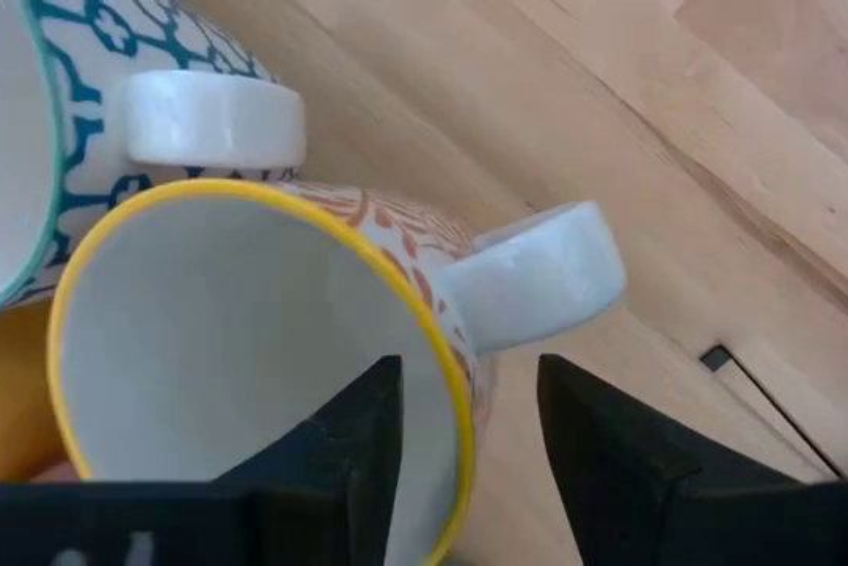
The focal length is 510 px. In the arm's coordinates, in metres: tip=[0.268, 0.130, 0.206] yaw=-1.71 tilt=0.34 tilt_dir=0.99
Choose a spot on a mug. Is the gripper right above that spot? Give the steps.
Mug: at (102, 99)
Where the gripper would land: (557, 245)
Error right in the image ≈ -0.067 m
Error up in the image ≈ 0.055 m
Image right, in the arm's axes = (cos(yaw), sin(yaw)) = (cos(-1.71), sin(-1.71)) = (-0.139, -0.990)
Image up, in the arm's axes = (-sin(yaw), cos(yaw)) = (0.990, -0.139)
Move = error right × image right + error up × image up = -0.067 × (-0.139, -0.990) + 0.055 × (0.990, -0.139) = (0.064, 0.059) m
New position = tip + move = (0.268, 0.130) + (0.064, 0.059) = (0.332, 0.189) m
Distance to move = √(0.064² + 0.059²) = 0.087 m
Lined up (within 0.02 m)? 0.087 ≥ 0.02, so no
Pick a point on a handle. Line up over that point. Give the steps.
Handle: at (206, 118)
Where the gripper would land: (557, 245)
Error right in the image ≈ -0.050 m
Error up in the image ≈ 0.053 m
Image right, in the arm's axes = (cos(yaw), sin(yaw)) = (cos(-1.71), sin(-1.71)) = (-0.139, -0.990)
Image up, in the arm's axes = (-sin(yaw), cos(yaw)) = (0.990, -0.139)
Move = error right × image right + error up × image up = -0.050 × (-0.139, -0.990) + 0.053 × (0.990, -0.139) = (0.059, 0.042) m
New position = tip + move = (0.268, 0.130) + (0.059, 0.042) = (0.327, 0.172) m
Distance to move = √(0.059² + 0.042²) = 0.072 m
Lined up to begin with (within 0.02 m)? 0.072 ≥ 0.02, so no
